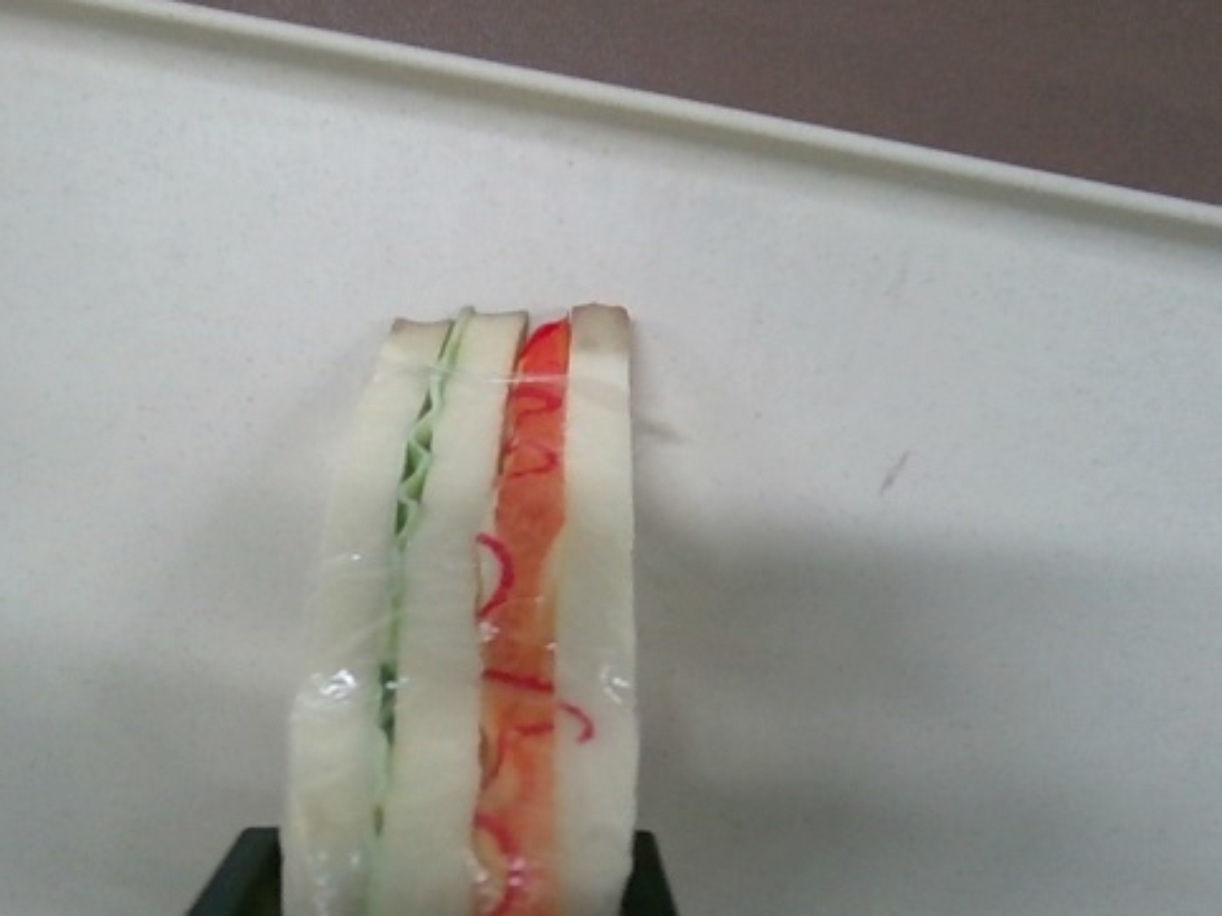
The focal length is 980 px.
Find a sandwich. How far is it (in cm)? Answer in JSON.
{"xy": [469, 674], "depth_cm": 14.2}
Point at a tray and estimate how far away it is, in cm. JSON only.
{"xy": [13, 446], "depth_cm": 20.3}
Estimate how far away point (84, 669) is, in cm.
21.1
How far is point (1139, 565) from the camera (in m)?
0.197
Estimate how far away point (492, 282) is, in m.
0.192
